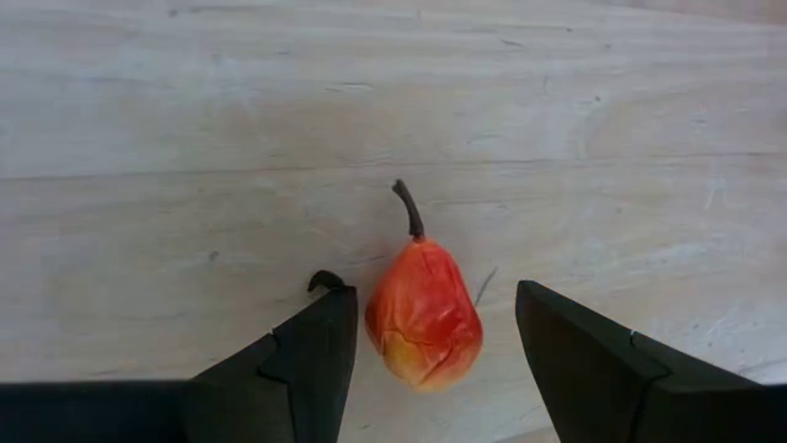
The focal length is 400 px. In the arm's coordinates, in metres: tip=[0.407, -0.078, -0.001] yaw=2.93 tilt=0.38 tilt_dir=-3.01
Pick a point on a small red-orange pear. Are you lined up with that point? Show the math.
Small red-orange pear: at (424, 313)
Going straight down, the gripper lands at: (433, 294)
Error right in the image ≈ -0.009 m
Error up in the image ≈ 0.002 m
Image right, in the arm's axes = (cos(yaw), sin(yaw)) = (cos(2.93), sin(2.93)) = (-0.978, 0.210)
Image up, in the arm's axes = (-sin(yaw), cos(yaw)) = (-0.210, -0.978)
Move = error right * image right + error up * image up = -0.009 * (-0.978, 0.210) + 0.002 * (-0.210, -0.978) = (0.008, -0.004) m
Target = tip + move = (0.407, -0.078) + (0.008, -0.004) = (0.415, -0.082) m
Length of the move = sqrt(0.008^2 + (-0.004)^2) = 0.009 m
Lined up (within 0.02 m)? 0.009 < 0.02, so yes
